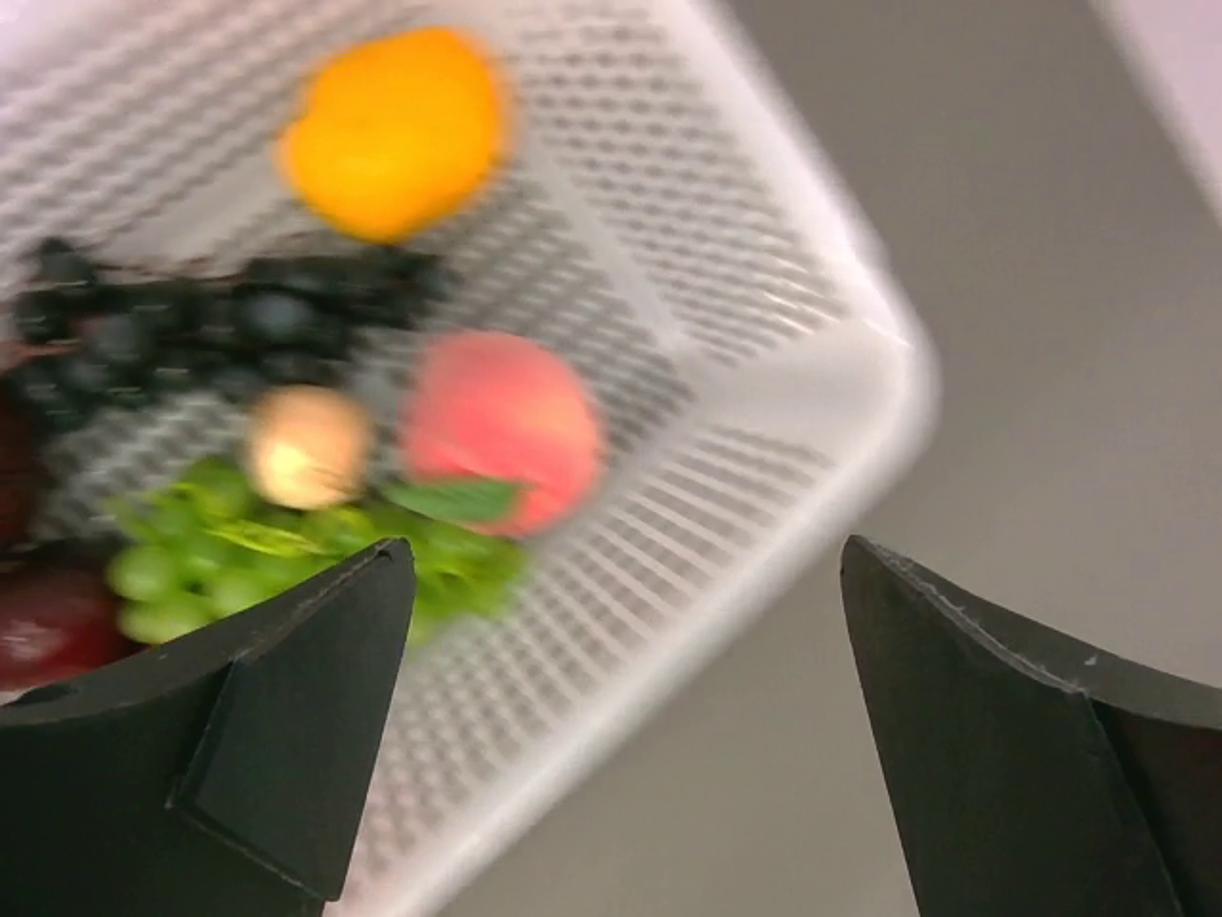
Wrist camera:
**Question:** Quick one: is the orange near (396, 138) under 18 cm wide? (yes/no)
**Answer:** Yes.

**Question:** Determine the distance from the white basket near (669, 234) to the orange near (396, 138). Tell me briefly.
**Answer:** Somewhere around 11.3 cm.

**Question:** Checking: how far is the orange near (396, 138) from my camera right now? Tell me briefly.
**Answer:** 26.9 cm, roughly.

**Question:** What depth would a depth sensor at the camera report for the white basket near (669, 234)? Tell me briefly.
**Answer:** Maybe 31.6 cm.

